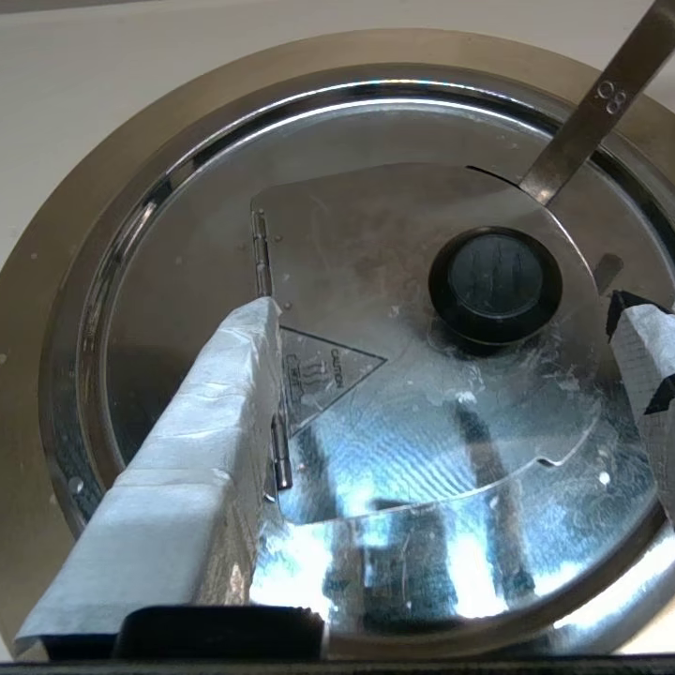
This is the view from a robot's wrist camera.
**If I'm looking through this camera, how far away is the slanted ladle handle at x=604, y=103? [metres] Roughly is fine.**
0.20 metres.

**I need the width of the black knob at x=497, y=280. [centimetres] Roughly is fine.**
4 centimetres.

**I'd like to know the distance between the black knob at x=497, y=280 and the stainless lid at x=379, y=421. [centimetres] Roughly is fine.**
6 centimetres.

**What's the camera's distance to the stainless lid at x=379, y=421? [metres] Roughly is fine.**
0.20 metres.

